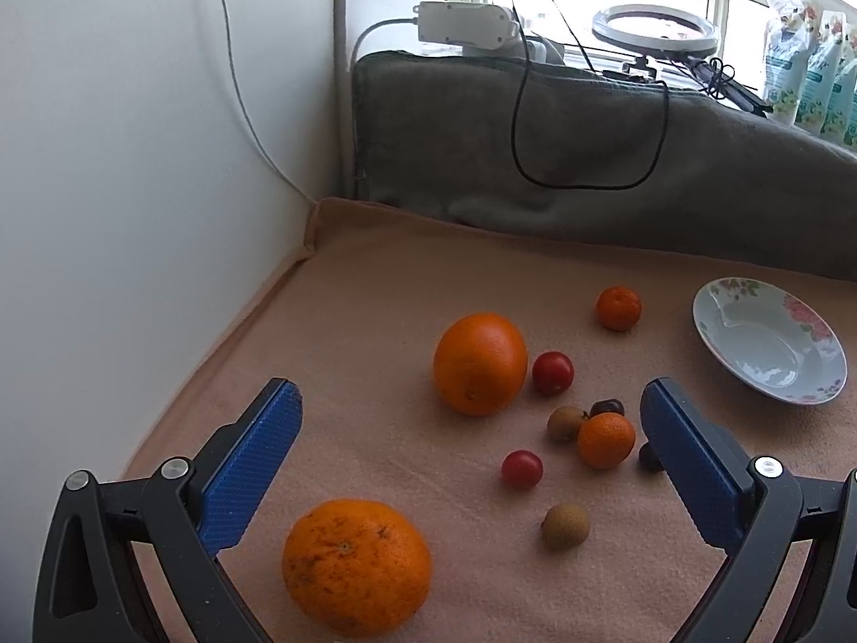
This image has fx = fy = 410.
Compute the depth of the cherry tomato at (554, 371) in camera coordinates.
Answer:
About 28.0 centimetres.
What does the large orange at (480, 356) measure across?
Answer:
About 6.1 centimetres.
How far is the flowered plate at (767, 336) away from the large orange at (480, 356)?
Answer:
That's roughly 30.7 centimetres.
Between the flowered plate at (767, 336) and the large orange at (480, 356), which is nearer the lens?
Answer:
It looks like the large orange is nearer.
